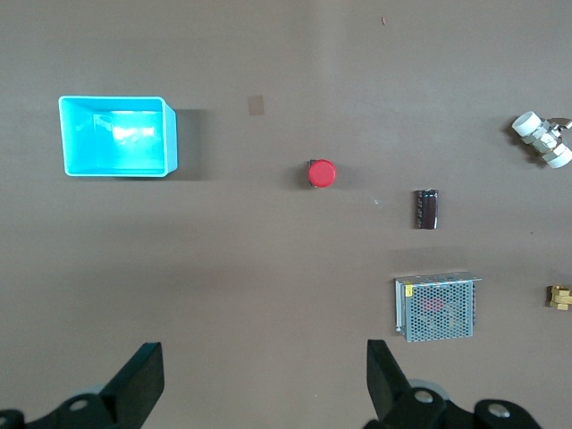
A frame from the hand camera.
the depth at the spot at pixel (289, 50)?
A) 0.53m
B) 0.99m
C) 1.85m
D) 0.28m
Answer:
A
Range to the spot at pixel (160, 374)?
A) 0.04m
B) 0.08m
C) 0.28m
D) 0.15m
Answer:
D
Give the 3D distance separating the spot at pixel (115, 61) and the spot at pixel (393, 309).
A) 1.21m
B) 0.60m
Answer:
B
Estimate depth: the spot at pixel (496, 102).
A) 0.05m
B) 0.12m
C) 0.25m
D) 0.54m
Answer:
D
